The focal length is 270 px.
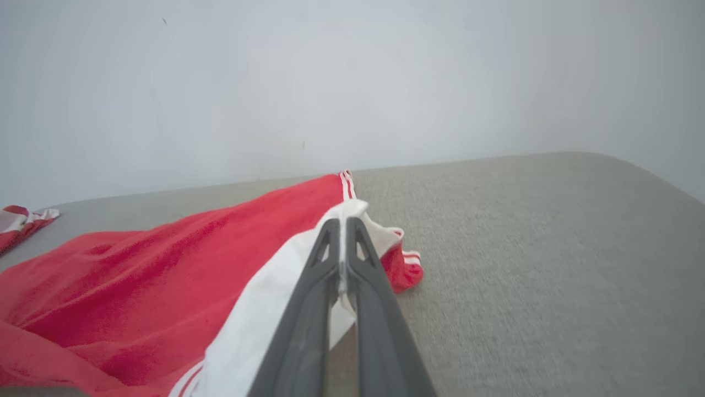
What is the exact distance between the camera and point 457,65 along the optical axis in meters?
0.449

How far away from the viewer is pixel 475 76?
17.92 inches

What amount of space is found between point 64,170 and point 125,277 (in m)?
0.641

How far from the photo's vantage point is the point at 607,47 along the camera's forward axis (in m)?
0.415

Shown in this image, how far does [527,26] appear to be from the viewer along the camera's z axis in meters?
0.412

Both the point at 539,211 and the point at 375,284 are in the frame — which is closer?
the point at 375,284

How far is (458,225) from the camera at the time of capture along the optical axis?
0.845ft

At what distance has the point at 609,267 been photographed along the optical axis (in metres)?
0.200

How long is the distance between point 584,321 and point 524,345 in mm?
47

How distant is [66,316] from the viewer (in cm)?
21.4

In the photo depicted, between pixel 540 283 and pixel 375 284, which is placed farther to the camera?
pixel 540 283

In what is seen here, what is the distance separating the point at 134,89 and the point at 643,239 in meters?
0.777

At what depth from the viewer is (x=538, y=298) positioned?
18.5 cm

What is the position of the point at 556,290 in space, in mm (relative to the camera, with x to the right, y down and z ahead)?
(145, 52, 188)

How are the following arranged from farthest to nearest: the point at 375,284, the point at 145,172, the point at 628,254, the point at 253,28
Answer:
the point at 145,172, the point at 253,28, the point at 628,254, the point at 375,284

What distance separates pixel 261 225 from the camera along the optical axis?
0.287 metres

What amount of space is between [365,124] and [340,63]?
112 millimetres

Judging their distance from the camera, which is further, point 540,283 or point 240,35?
point 240,35

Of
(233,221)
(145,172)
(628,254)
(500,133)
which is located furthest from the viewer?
(145,172)

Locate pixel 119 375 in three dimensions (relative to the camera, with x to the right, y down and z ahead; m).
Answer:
(-0.160, 0.108, 0.176)

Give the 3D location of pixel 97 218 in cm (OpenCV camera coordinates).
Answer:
(-37.4, 0.1, 38.2)

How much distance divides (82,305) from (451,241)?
1.064ft

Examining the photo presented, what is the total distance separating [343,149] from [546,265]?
412 millimetres
